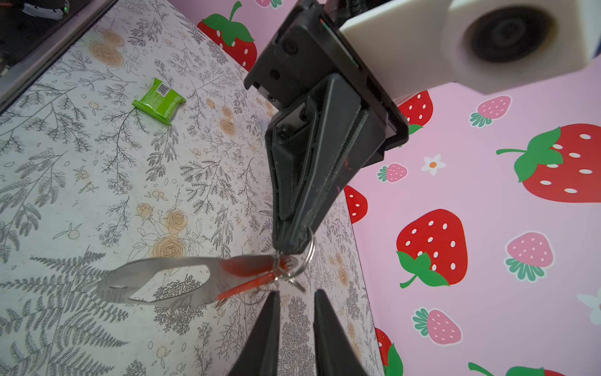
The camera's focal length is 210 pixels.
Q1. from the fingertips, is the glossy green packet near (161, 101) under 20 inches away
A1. yes

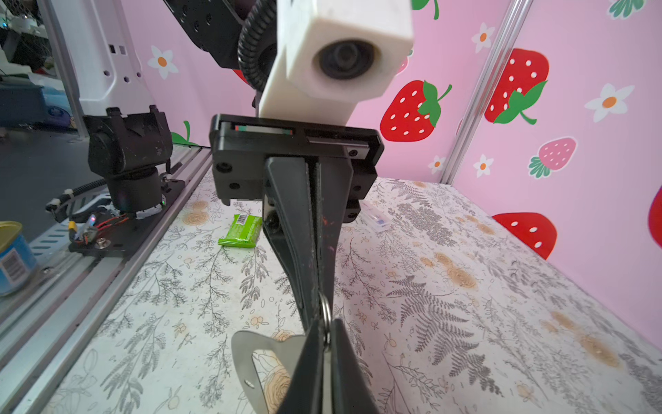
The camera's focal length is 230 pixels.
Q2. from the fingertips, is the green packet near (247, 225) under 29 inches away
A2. yes

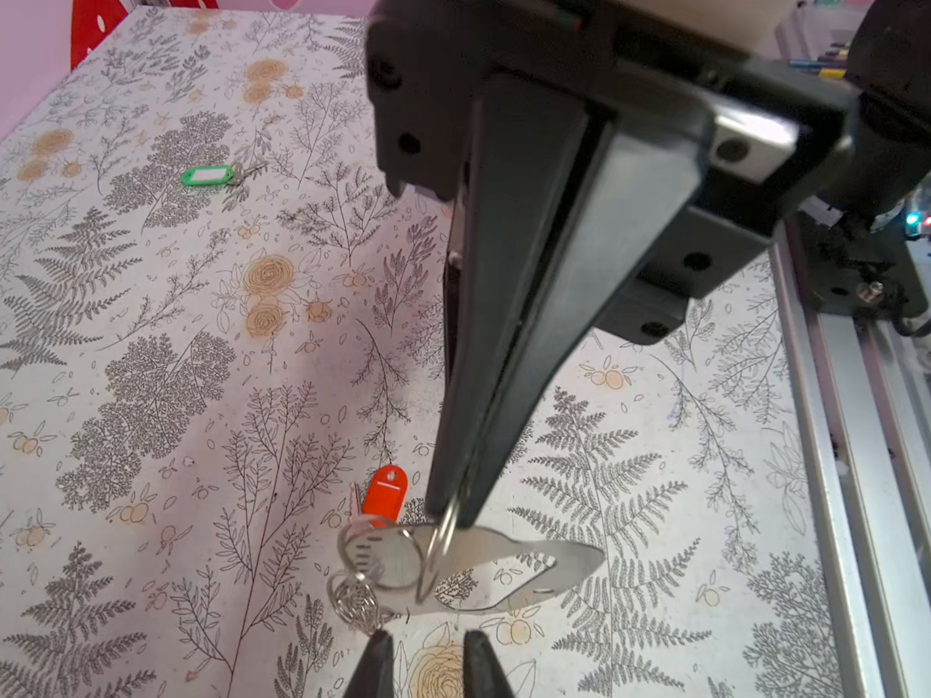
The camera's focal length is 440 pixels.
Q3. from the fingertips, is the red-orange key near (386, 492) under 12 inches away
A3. yes

